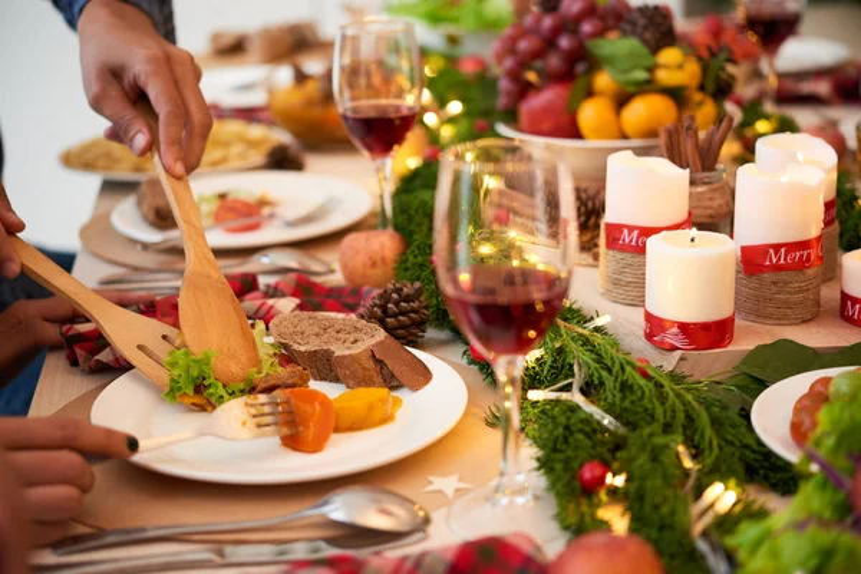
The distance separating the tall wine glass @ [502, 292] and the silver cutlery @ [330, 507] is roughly 16 centimetres.
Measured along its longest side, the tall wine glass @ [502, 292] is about 22 centimetres.
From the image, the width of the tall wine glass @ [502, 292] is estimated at 7 centimetres.
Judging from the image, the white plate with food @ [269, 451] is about 24 centimetres long.
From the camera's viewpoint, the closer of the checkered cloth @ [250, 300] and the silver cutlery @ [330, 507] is the silver cutlery.
